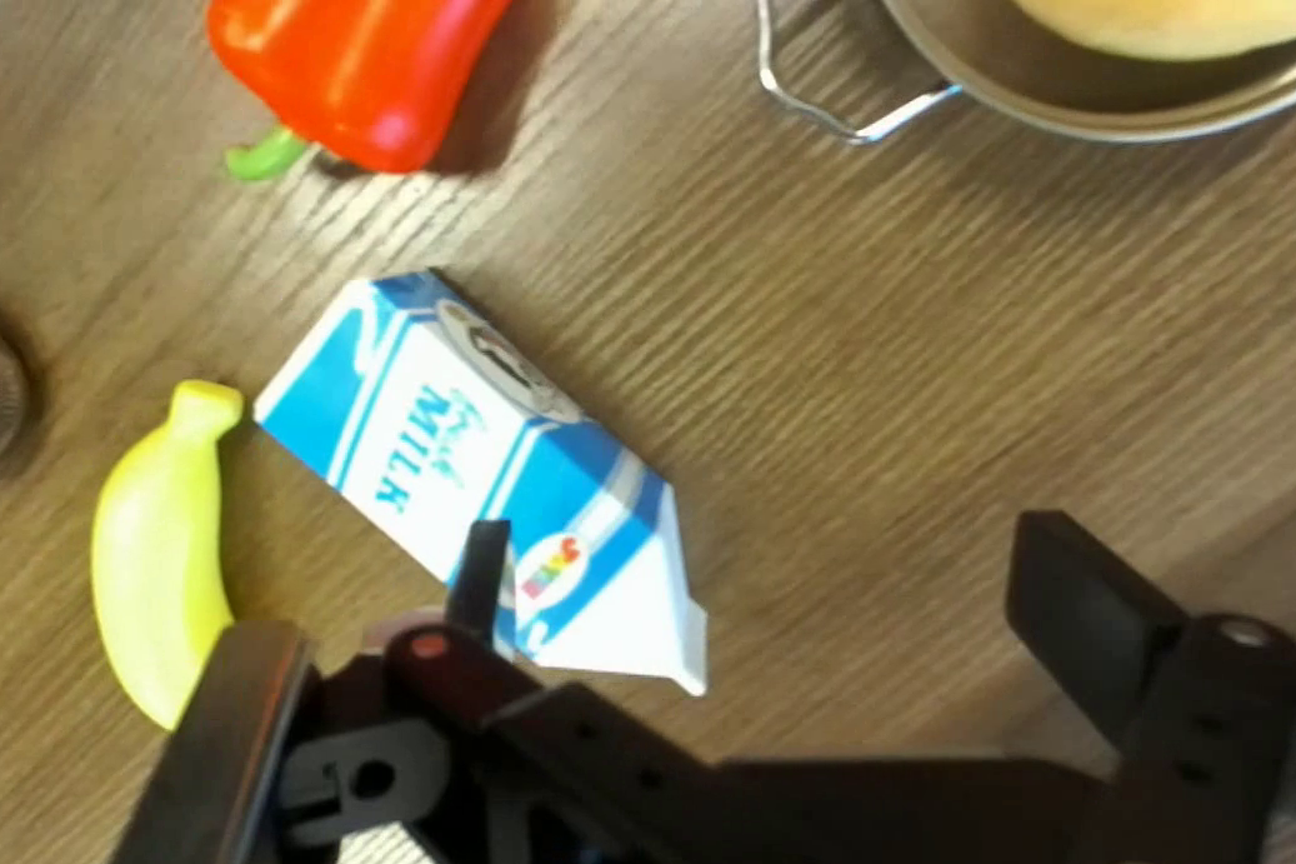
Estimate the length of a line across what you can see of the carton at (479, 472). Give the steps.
Real size ~ 11.1 cm
Endpoints: (315, 324), (707, 676)
Size in the image = sqrt((707 - 315)**2 + (676 - 324)**2) = 527 px
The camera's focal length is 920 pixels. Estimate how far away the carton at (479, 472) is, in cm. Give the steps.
Distance from the camera = focal length * real size / size in the image = 920 * 11.1 / 527 = 19.4 cm
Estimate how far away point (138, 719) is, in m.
0.268
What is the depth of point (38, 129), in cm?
22.5
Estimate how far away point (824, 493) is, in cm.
21.7
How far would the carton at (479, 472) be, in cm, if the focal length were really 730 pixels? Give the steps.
Distance from the camera = focal length * real size / size in the image = 730 * 11.1 / 527 = 15.4 cm
